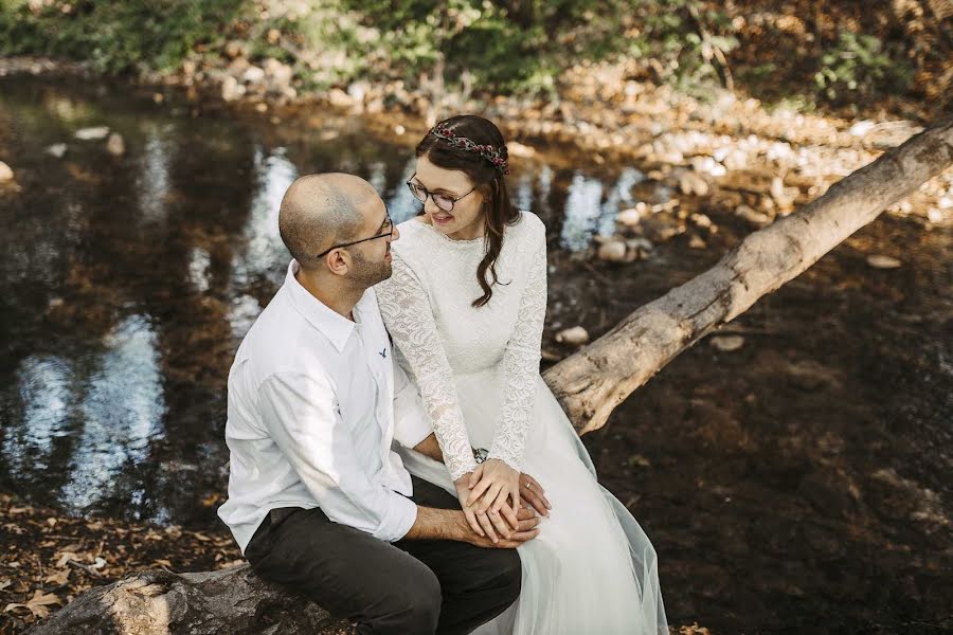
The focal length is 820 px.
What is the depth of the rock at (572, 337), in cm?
515.2
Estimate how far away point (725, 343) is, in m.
5.28
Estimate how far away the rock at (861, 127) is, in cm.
896.1
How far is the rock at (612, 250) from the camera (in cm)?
626.4
